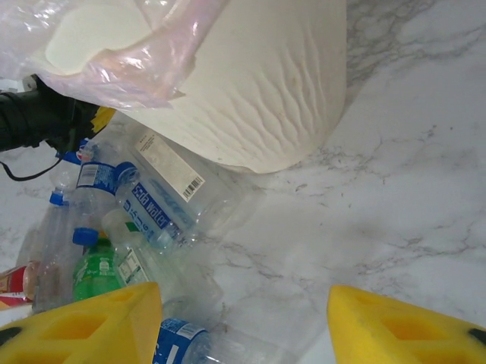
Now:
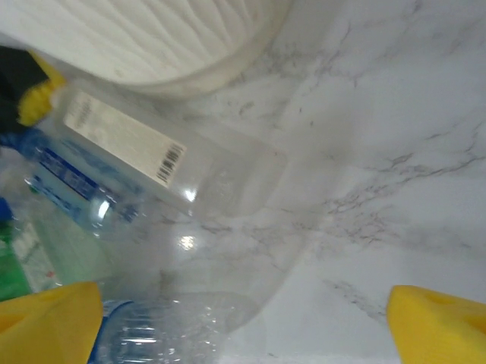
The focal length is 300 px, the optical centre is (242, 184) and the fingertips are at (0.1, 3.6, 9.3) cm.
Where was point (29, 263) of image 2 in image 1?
[130, 282]
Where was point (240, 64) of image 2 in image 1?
[297, 155]
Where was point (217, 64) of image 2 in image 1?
[274, 154]
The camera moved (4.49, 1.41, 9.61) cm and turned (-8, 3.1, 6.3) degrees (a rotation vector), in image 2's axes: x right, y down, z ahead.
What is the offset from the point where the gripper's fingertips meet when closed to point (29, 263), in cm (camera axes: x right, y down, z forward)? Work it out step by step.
In image 1: (130, 282)
Lens distortion: small
Without the rotation = (130, 282) rotated by (8, -3.1, -6.3) degrees = (125, 251)
Disparity in x = 125 - 29 = 96 px
Pixels from centre = 125 - 242 = -117 px
Depth = (focal length * move right - pixels from centre * move ahead) / disparity = (300 * 4.49 - (-117) * 9.61) / 96 = (1347 - (-1124.37)) / 96 = 2471.37 / 96 = 25.7 cm
Right of the camera ~ -18.6 cm
Down from the camera ~ 6.9 cm
From the fingertips = (right, down, depth) - fingertips = (-18.6, 6.9, 25.7) - (0.1, 3.6, 9.3) = (-18.7, 3.3, 16.4) cm
Between the fingers? no
